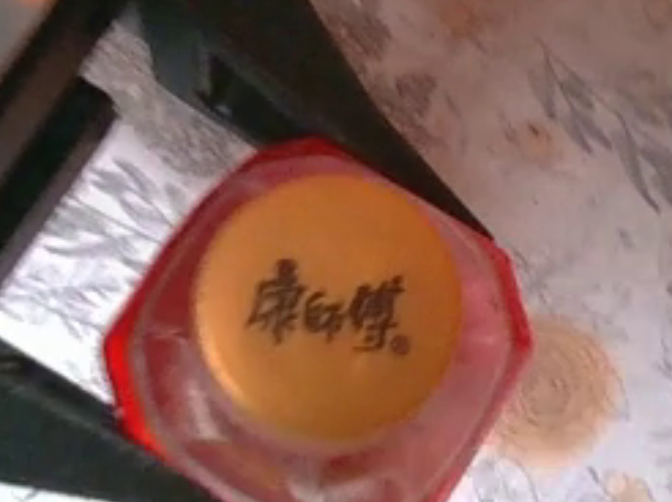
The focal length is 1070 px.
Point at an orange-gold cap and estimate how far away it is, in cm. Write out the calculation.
Position in the image: (329, 304)
Edge pixels: (217, 379), (442, 239)
Size in pixels = √((442 - 217)² + (379 - 239)²) = 265 px
True size ≈ 2.8 cm
Depth = focal length × true size / size in pixels = 1070 × 2.8 / 265 = 11.3 cm
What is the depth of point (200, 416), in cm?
16.0
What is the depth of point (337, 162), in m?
0.170
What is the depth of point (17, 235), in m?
0.198
